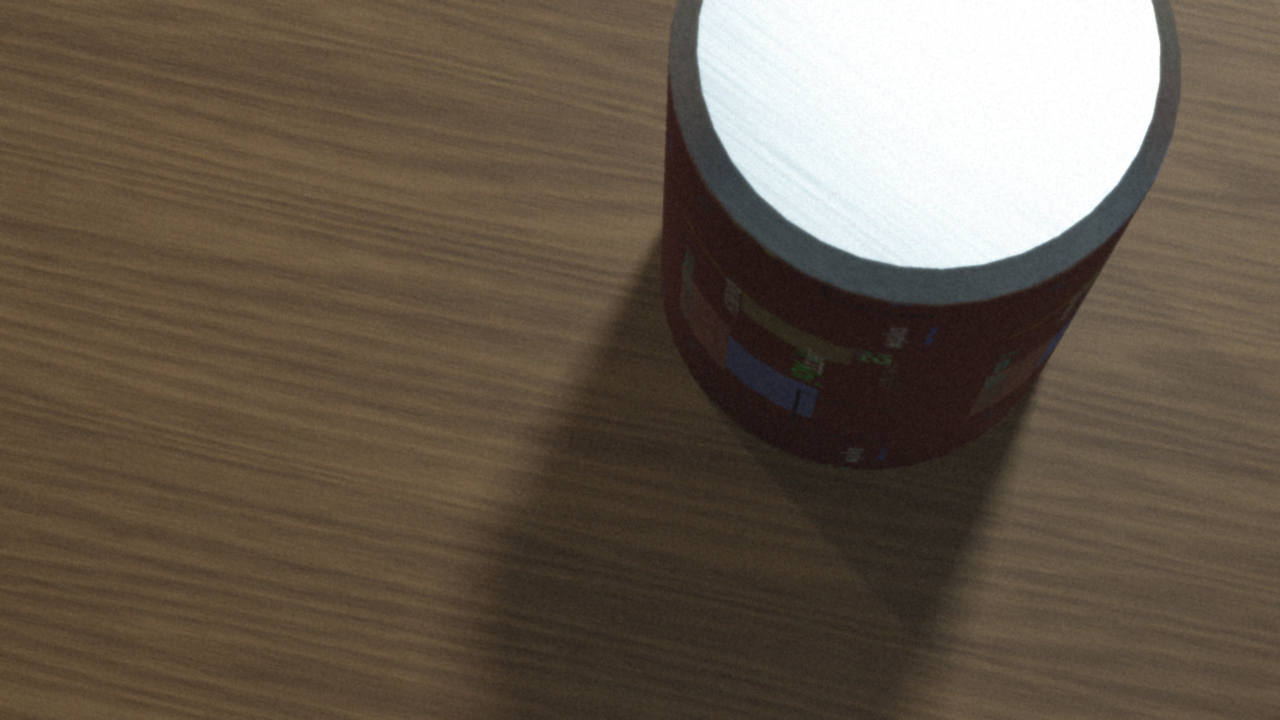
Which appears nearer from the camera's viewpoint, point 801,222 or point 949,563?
point 801,222

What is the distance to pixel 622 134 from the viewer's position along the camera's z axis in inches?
18.55

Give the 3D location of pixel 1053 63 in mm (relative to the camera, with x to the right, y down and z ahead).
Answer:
(59, -42, 357)

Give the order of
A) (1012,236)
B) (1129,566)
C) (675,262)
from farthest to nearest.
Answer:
(1129,566)
(675,262)
(1012,236)

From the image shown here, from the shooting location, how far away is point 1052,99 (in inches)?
13.99

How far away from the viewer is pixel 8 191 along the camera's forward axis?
18.41 inches

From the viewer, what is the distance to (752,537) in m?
0.450

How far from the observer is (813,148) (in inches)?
13.91

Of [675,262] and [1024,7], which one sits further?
[675,262]

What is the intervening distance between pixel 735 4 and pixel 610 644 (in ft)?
0.440

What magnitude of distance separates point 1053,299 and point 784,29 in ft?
0.185

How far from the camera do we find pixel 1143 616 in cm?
44.7

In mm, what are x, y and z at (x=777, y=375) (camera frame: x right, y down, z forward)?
(22, 3, 406)

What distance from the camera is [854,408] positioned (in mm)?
408

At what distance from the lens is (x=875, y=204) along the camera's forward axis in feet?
1.152

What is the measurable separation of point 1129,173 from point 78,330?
0.204m

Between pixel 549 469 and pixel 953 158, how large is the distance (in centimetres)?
12.7
